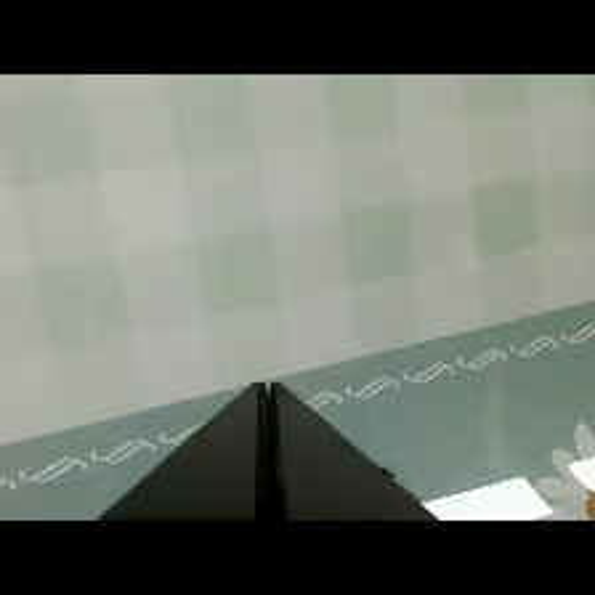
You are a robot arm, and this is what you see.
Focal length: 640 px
The range from the camera to pixel <25, 102> is 286 millimeters.
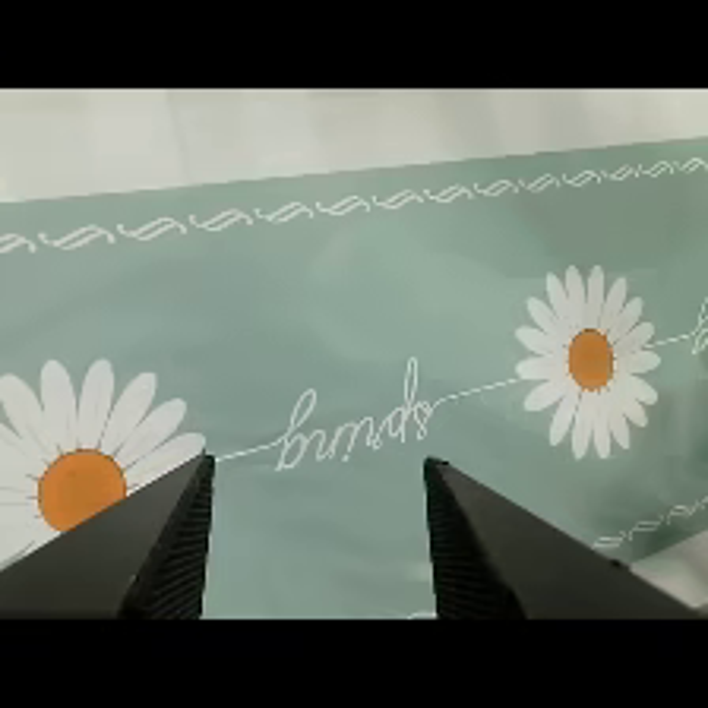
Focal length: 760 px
The range from the camera to pixel <159, 406> is 355 millimeters.
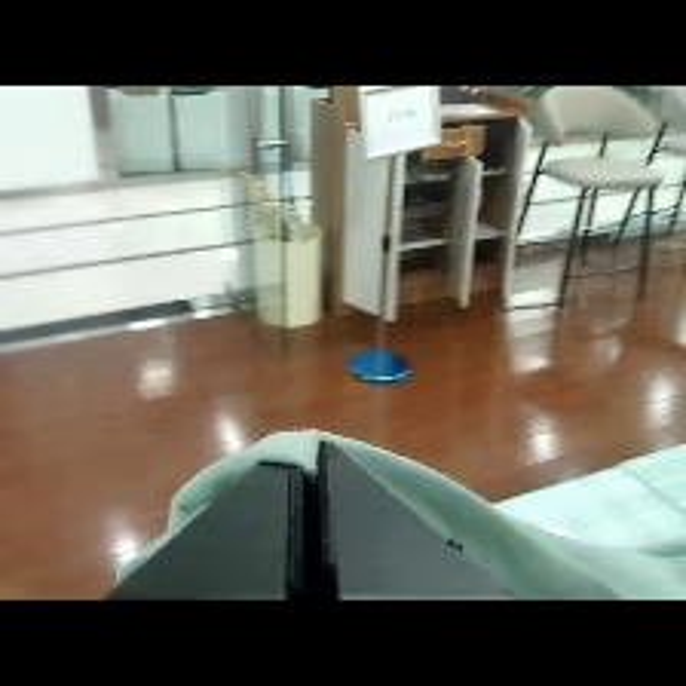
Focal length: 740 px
The range from the camera to pixel <414, 133> is 2109 millimeters.
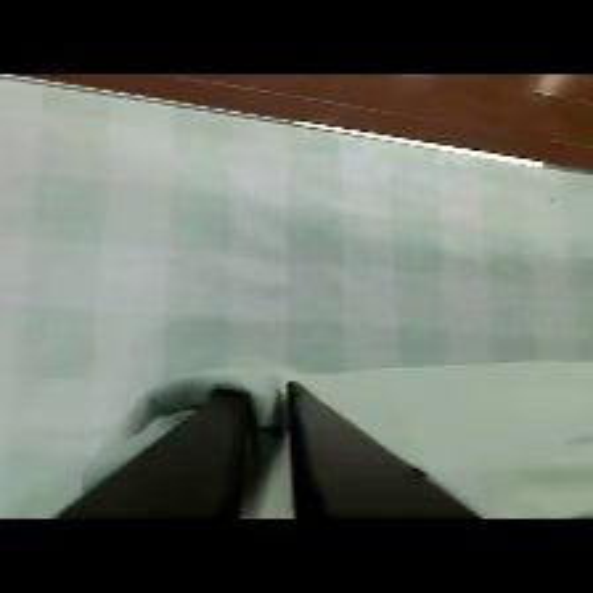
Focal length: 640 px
The range from the camera to pixel <538, 316> is 460 millimeters.
